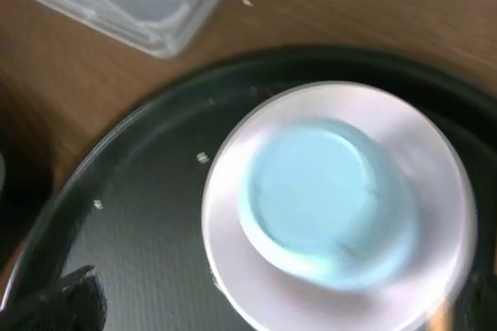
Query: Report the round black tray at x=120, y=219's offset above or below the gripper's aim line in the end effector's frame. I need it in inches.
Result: down 3.3 in
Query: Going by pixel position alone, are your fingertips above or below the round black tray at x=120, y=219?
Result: below
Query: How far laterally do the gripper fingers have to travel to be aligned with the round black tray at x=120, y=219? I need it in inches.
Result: left 4.3 in
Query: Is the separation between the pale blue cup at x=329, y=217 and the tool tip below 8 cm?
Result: yes
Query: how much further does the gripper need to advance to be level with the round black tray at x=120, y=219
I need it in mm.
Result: approx. 147 mm
